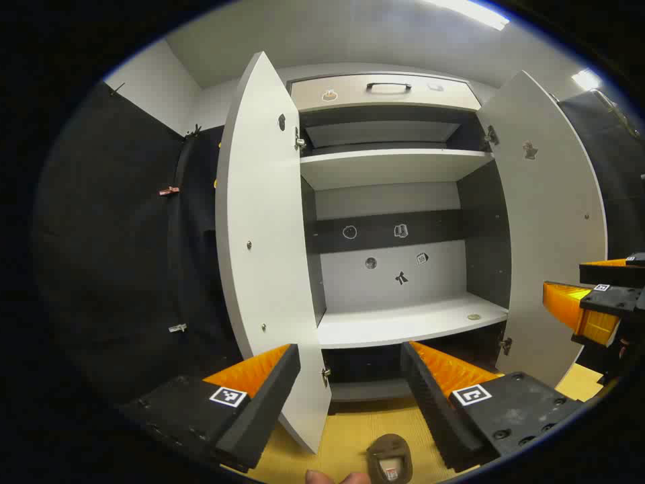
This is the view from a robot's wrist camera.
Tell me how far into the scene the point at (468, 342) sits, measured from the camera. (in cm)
It's 51.6 cm away.
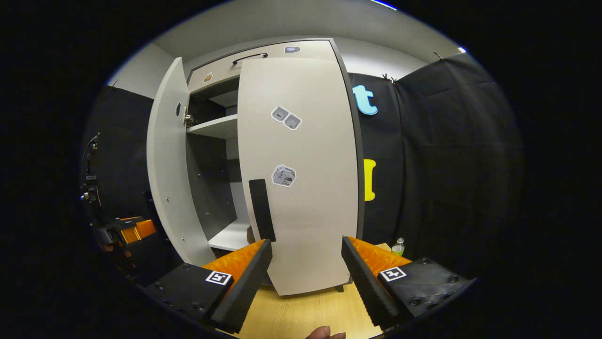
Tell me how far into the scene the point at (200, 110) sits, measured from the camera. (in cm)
It's 41.0 cm away.
